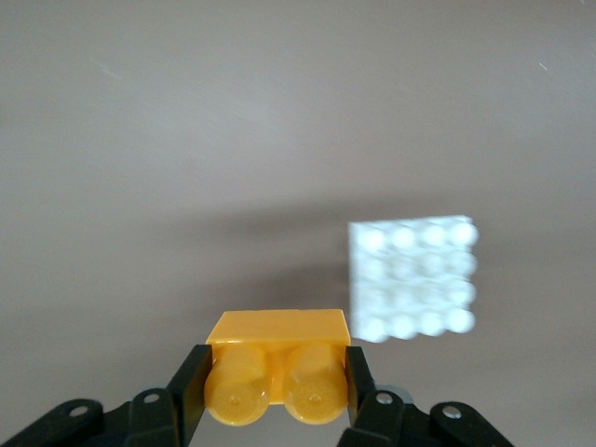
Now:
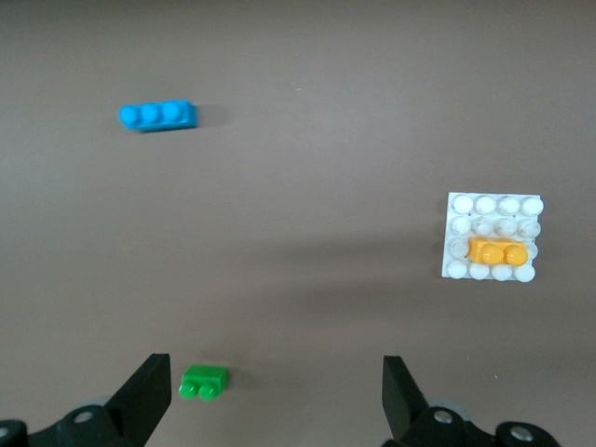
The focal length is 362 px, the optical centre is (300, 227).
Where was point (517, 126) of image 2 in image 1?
[433, 125]
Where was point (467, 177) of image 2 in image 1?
[374, 201]
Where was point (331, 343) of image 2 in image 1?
out of view
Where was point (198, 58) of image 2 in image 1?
out of view
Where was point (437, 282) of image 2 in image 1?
hidden
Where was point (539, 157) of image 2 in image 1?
[464, 166]
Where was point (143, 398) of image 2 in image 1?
on the gripper
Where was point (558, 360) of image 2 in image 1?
[502, 412]
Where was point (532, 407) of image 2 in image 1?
out of view
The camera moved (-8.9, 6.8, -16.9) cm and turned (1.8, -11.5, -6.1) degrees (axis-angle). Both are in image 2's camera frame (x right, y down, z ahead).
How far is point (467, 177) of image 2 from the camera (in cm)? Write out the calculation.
In image 1: (374, 201)
Lens distortion: small
Without the rotation = (374, 201) rotated by (-1.8, 11.5, 6.1) degrees = (456, 224)
Shift in y = 224 − 177 = 47 px
Pixels from centre = 224 − 227 = -3 px
Depth = (focal length × move down − pixels from centre × move ahead) ÷ shift = (362 × 6.8 − (-3) × (-16.9)) ÷ 47 = (2461.6 − 50.7) ÷ 47 = 2410.9 ÷ 47 = 51.3 cm
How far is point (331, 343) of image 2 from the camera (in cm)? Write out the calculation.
In image 1: out of view, so can't triangulate
Depth ≈ 57.4 cm
